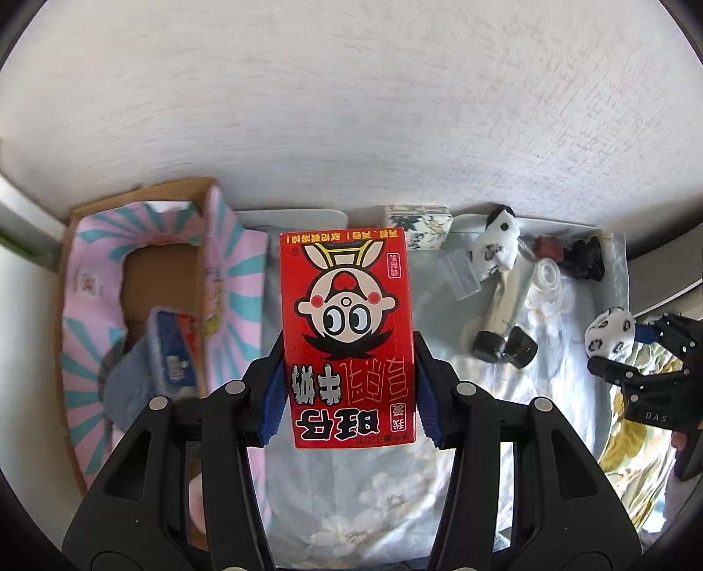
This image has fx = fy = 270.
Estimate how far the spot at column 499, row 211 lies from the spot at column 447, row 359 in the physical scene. 15.0 cm
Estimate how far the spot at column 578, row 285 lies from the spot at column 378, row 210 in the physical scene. 30.7 cm
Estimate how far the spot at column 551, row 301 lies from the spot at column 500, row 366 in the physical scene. 11.6 cm
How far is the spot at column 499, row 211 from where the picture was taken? 21.8 cm
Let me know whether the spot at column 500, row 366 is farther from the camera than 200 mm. Yes
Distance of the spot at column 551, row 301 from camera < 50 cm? Yes
